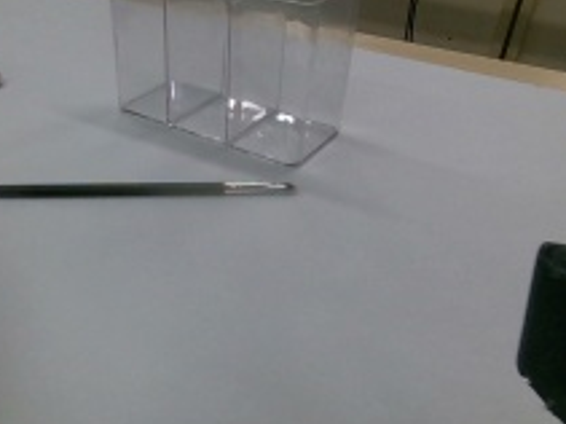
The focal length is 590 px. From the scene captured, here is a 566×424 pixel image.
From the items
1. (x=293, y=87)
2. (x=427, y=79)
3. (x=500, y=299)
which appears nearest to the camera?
(x=500, y=299)

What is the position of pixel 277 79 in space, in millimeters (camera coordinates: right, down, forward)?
(-4, -64, 287)

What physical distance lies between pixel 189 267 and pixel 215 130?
0.107 m

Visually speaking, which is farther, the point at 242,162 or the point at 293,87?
the point at 242,162

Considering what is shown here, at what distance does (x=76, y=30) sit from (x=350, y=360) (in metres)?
0.391

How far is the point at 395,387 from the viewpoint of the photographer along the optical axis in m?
0.198

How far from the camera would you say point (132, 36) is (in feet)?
1.051

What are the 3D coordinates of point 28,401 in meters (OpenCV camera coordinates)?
(-0.082, 0.061, 0.176)

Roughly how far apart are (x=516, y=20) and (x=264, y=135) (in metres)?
1.314

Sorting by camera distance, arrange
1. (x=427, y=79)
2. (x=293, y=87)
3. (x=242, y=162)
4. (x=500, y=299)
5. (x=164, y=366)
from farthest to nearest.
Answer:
(x=427, y=79) → (x=242, y=162) → (x=293, y=87) → (x=500, y=299) → (x=164, y=366)

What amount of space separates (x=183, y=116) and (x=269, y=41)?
7.6 centimetres

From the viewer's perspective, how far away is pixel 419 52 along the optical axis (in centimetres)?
53.5

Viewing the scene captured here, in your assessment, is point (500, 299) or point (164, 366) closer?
point (164, 366)

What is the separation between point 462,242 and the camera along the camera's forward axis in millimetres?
270

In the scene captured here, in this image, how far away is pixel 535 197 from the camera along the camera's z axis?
0.305m

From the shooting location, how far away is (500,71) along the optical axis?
1.665 ft

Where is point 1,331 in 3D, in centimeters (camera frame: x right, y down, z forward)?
(-10.2, 4.4, 19.8)

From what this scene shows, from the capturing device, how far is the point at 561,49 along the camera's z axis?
1.434 metres

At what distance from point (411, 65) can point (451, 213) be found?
0.627ft

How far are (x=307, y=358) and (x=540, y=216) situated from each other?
5.82 inches

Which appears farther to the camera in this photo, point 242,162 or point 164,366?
point 242,162

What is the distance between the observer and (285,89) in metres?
0.288

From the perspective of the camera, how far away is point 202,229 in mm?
260
